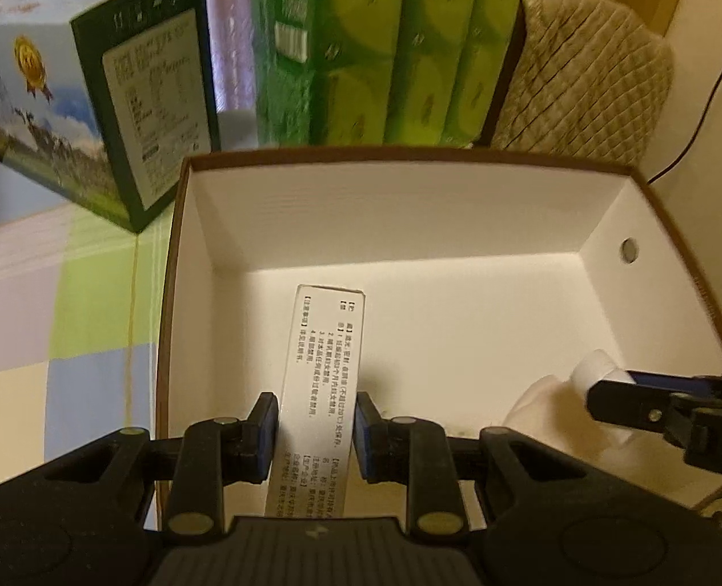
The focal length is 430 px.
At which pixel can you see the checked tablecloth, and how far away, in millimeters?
(13, 337), 259 millimeters

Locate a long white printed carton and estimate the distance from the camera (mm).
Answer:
(322, 388), 142 mm

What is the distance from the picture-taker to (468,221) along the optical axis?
0.32 m

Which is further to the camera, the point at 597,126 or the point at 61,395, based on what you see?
the point at 597,126

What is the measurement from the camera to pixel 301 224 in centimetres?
29.0

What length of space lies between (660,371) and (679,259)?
0.09 m

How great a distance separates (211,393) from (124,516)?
204 mm

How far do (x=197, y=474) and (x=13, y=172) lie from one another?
1.642 feet

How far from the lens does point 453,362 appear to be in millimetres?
307

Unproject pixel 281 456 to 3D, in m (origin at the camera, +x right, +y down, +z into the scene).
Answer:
(-0.025, 0.054, 0.131)

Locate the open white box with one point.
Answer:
[385, 211]

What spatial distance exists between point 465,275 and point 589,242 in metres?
0.14

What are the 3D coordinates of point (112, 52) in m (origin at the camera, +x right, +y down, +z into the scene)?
(-0.157, -0.160, 0.210)

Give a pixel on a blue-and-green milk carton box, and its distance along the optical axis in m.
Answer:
[93, 103], 0.221 m

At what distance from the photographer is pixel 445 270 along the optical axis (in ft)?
1.15

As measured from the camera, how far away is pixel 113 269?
0.31 metres

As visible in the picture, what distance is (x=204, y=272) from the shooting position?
27.4 cm

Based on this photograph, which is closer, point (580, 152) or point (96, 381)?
point (96, 381)

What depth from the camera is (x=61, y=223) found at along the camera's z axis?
328 millimetres

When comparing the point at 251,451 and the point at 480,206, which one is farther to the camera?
the point at 480,206

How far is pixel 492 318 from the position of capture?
333 millimetres
